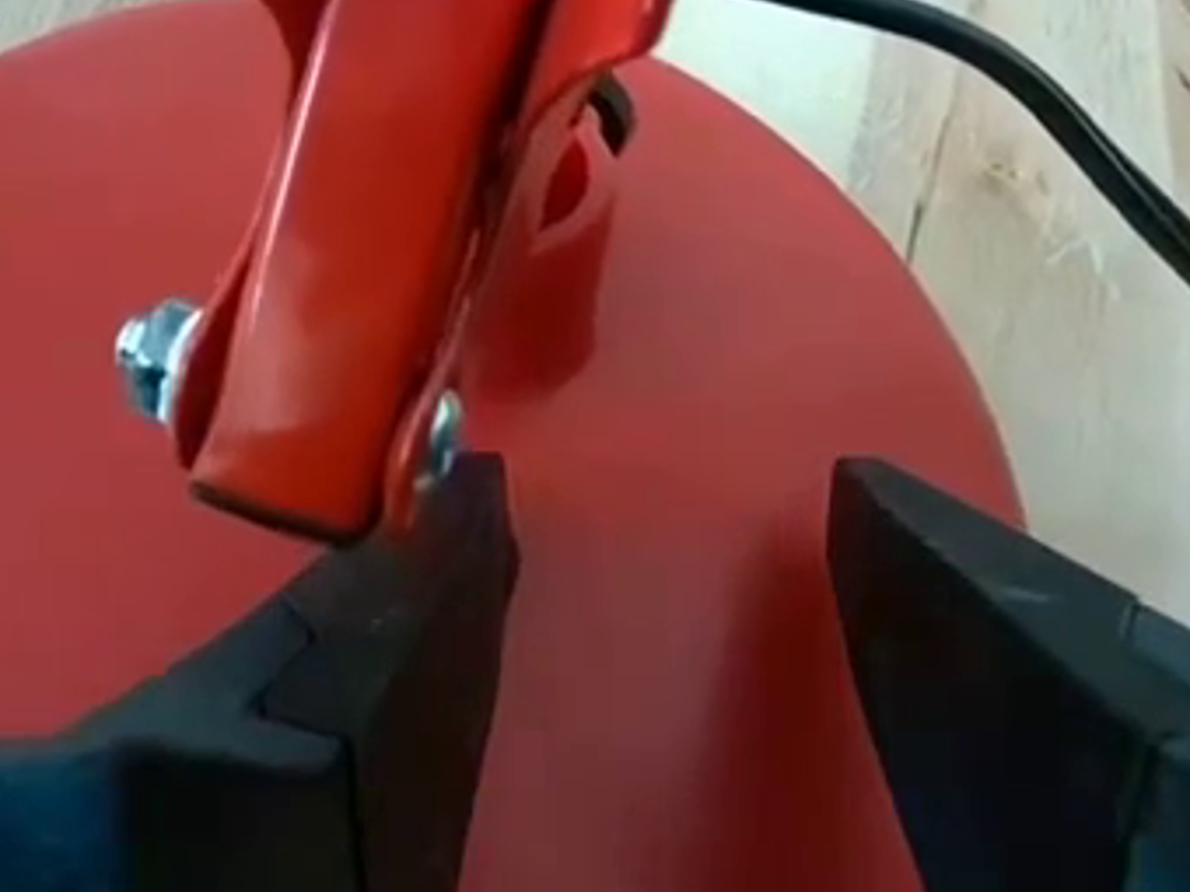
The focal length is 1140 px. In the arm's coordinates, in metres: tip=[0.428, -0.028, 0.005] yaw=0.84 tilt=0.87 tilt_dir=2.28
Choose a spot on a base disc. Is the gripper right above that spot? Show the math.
Base disc: at (701, 439)
Where the gripper would land: (655, 527)
Offset right in the picture ≈ 0.005 m
Offset up in the picture ≈ 0.009 m
Picture right, in the arm's axes = (cos(yaw), sin(yaw)) = (cos(0.84), sin(0.84)) = (0.667, 0.745)
Picture up, in the arm's axes = (-sin(yaw), cos(yaw)) = (-0.745, 0.667)
Move = offset right × picture right + offset up × picture up = 0.005 × (0.667, 0.745) + 0.009 × (-0.745, 0.667) = (-0.003, 0.010) m
New position = tip + move = (0.428, -0.028) + (-0.003, 0.010) = (0.425, -0.018) m
Distance to move = √((-0.003)² + 0.010²) = 0.010 m
Lined up (within 0.02 m)? 0.010 < 0.02, so yes
